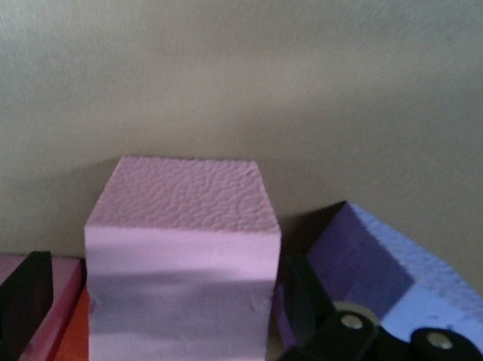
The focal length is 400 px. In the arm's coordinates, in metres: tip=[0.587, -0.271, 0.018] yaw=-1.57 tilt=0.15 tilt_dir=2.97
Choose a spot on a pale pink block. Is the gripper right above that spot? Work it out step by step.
Pale pink block: pixel (181, 269)
Spot straight below the gripper: (169, 275)
Gap right in the image ≈ 0.008 m
Gap up in the image ≈ 0.028 m
Image right, in the arm's axes = (cos(yaw), sin(yaw)) = (cos(-1.57), sin(-1.57)) = (0.001, -1.000)
Image up, in the arm's axes = (-sin(yaw), cos(yaw)) = (1.000, 0.001)
Move = gap right · image right + gap up · image up = 0.008 · (0.001, -1.000) + 0.028 · (1.000, 0.001) = (0.028, -0.008) m
Target = tip + move = (0.587, -0.271) + (0.028, -0.008) = (0.615, -0.279) m
Distance to move = √(0.028² + (-0.008)²) = 0.029 m
Lined up (within 0.02 m)? 0.029 ≥ 0.02, so no
